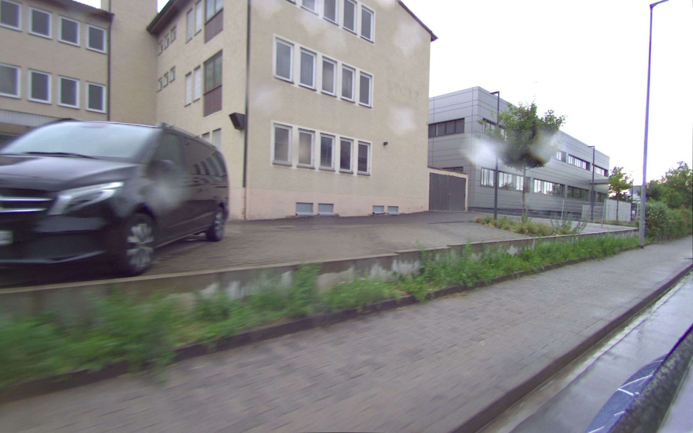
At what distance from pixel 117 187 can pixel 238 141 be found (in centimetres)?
1157

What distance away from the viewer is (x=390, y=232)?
10306 mm

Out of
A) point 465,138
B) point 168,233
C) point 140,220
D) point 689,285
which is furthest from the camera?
point 465,138

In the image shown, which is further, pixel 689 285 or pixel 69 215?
pixel 689 285

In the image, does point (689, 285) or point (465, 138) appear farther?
point (465, 138)

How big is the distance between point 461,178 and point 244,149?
16.4 meters

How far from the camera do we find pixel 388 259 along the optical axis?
18.5ft

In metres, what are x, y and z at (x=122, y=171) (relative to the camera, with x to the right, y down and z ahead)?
(-2.25, -0.40, 3.69)

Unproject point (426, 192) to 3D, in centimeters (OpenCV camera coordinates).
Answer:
(524, -116, 2221)

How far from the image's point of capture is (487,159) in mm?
30508

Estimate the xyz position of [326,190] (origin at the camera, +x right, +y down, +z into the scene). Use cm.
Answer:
(-74, -98, 1670)

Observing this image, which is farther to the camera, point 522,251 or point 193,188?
point 522,251

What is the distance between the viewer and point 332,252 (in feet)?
20.0

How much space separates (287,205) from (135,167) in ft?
36.8

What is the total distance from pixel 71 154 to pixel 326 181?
13.1 metres

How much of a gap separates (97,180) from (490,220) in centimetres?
1529

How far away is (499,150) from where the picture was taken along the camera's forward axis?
44.2 ft

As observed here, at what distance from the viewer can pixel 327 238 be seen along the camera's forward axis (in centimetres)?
821

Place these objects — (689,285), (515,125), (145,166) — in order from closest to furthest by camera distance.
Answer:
1. (145,166)
2. (689,285)
3. (515,125)

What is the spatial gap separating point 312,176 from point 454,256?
1030 centimetres

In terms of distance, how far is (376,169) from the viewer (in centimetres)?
1905

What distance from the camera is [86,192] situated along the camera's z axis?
3382mm

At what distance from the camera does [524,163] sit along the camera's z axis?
45.5ft
